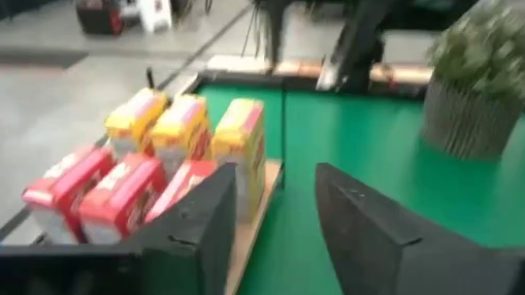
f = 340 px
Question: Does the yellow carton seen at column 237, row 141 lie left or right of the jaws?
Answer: From what I can see, left.

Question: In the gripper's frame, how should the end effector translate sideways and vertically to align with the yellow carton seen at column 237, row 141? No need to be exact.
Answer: The gripper should go 2 centimeters left and 8 centimeters down.

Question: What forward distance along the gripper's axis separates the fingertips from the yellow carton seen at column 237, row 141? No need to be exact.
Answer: Looks like 21 centimeters.

